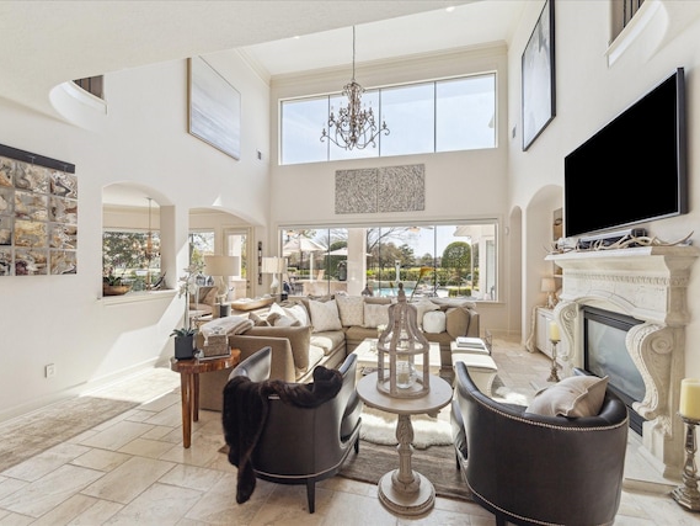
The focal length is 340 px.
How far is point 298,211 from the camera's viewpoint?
298 inches

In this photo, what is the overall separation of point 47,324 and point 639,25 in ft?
18.3

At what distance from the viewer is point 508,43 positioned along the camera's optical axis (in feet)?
20.9

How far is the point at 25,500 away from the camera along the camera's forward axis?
78.0 inches

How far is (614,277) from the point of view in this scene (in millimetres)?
2885

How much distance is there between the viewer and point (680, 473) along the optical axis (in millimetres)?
2143

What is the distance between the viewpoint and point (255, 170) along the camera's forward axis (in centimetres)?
708

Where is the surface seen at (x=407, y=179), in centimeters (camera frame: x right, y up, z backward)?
(118, 172, -702)

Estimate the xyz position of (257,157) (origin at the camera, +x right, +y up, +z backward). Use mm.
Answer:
(-1941, 2229, -7210)

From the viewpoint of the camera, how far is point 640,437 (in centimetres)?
263

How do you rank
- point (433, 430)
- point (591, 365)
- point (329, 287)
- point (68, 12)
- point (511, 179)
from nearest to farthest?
point (68, 12), point (433, 430), point (591, 365), point (511, 179), point (329, 287)

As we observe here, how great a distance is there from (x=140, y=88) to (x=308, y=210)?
3801 mm

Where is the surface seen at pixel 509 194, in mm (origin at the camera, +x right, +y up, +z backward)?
(2986, 1290, -6411)

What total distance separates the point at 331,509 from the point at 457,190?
19.8 feet

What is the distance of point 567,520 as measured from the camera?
1.52 meters

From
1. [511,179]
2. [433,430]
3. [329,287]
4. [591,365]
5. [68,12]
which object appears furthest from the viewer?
[329,287]

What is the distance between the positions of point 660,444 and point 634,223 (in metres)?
1.55

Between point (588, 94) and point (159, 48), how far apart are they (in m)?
3.83

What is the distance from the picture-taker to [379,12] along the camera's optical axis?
6.26ft

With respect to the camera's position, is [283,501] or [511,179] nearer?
[283,501]

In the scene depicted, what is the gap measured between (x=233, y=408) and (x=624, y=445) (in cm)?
187

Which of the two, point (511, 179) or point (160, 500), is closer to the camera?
point (160, 500)
